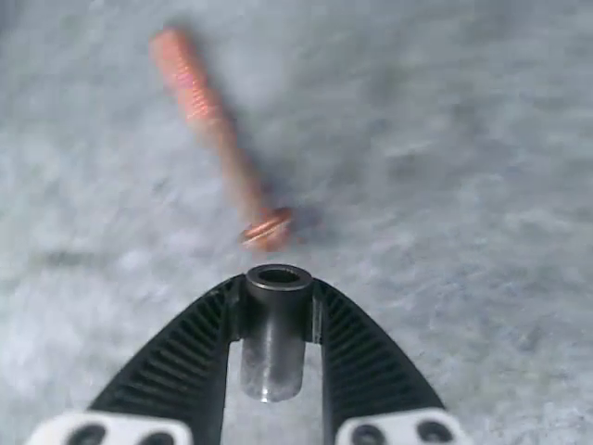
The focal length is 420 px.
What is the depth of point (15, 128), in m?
0.146
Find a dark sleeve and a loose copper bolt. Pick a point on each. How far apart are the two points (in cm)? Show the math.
Dark sleeve: pixel (273, 357), depth ≈ 11.3 cm
Loose copper bolt: pixel (218, 129), depth ≈ 13.4 cm
Gap across the image ≈ 6.8 cm
Depth gap = 13.4 - 11.3 = 2.1 cm
Straight-line distance = √(gap across the image² + depth gap²) = √(6.8² + 2.1²) = 7.1 cm
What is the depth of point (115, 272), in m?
0.165
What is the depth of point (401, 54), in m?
0.126
